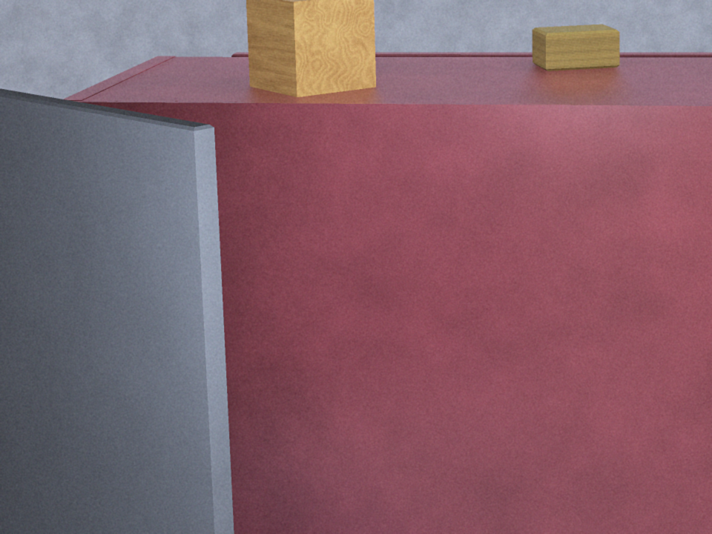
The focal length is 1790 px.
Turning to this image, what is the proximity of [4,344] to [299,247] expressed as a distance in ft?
1.20

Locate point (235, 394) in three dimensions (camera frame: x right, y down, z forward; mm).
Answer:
(-70, 74, 1037)

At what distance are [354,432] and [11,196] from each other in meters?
0.43

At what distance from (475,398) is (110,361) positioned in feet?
1.41

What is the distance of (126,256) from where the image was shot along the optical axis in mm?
588

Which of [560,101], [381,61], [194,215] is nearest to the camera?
[194,215]

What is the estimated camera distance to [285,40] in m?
1.00

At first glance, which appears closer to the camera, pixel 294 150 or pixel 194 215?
pixel 194 215

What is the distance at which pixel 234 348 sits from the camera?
3.379 feet

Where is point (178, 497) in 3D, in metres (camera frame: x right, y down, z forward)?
(-0.059, 0.077, 0.594)

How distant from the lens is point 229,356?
1032 millimetres

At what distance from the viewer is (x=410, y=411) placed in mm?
1018

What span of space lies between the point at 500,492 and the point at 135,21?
2.80 m

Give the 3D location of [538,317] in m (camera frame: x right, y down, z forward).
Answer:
(0.101, 0.028, 0.988)

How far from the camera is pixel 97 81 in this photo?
372.0 centimetres

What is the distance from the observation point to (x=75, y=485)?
0.64 metres

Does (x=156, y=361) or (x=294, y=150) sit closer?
(x=156, y=361)

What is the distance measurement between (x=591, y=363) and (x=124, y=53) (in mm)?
2831

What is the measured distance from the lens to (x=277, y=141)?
0.99m

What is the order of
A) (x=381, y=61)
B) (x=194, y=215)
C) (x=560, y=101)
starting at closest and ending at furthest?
1. (x=194, y=215)
2. (x=560, y=101)
3. (x=381, y=61)

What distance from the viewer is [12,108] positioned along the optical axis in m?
0.62

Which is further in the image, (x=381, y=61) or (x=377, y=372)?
(x=381, y=61)
